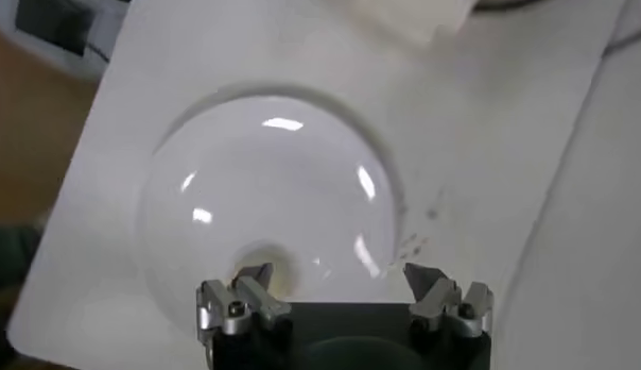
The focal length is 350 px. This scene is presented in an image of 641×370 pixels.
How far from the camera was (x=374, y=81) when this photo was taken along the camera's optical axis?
442mm

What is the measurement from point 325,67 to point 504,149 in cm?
26.4

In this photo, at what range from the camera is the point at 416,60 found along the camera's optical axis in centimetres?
44.6

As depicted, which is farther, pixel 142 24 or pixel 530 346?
pixel 530 346

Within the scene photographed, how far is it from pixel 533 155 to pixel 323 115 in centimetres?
29.7

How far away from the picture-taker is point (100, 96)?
0.410m

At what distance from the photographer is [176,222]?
0.423 metres

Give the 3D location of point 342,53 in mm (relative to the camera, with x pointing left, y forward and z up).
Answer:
(-27, 435, 164)

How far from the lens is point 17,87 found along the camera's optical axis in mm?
1050

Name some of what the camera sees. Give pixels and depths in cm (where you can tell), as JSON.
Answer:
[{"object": "baozi", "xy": [264, 262]}, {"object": "plate", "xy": [265, 181], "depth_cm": 43.1}]

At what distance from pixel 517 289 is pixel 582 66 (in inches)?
12.49

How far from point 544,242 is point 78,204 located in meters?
0.602

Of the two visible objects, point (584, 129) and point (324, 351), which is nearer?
point (324, 351)

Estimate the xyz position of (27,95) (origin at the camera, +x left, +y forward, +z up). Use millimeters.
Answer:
(890, 1055, 272)

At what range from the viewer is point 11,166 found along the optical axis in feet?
3.491

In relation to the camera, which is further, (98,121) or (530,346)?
(530,346)

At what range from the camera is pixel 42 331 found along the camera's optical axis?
0.420 metres

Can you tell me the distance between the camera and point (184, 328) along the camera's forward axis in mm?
410
